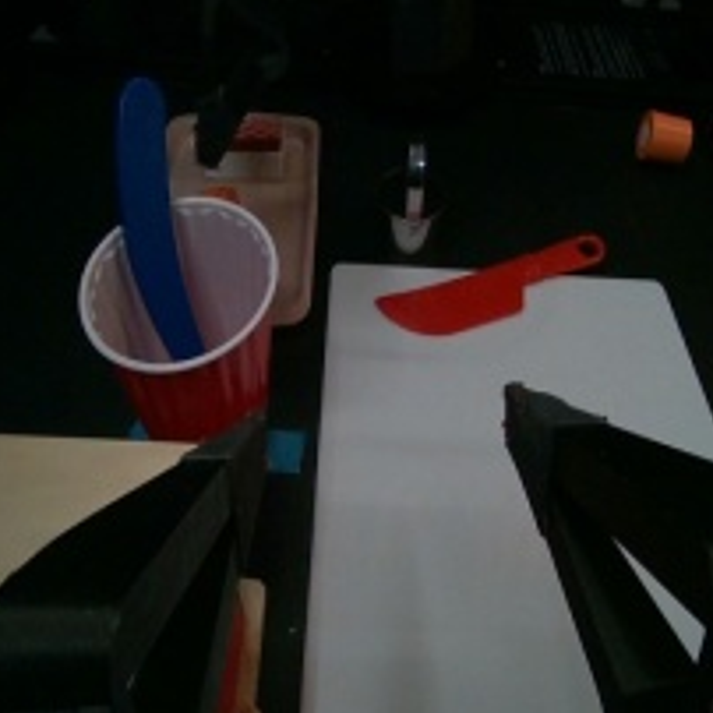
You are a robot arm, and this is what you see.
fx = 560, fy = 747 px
Point to the red knife. Not visible? Then just say absent.
Answer:
(488, 287)
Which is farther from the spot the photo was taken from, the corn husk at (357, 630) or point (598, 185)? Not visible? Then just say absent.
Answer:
absent
Is a white board visible? True or false?
Answer:
true
Where in the image do you see a blue spoon, and how far from the camera (in centimetres)? Not visible? Then just say absent.
Answer:
(142, 199), 27 cm
Please tell me the depth of point (93, 231) as seen from the camera. Report lengths in centimetres. A rough figure will do.
Answer:
46 cm
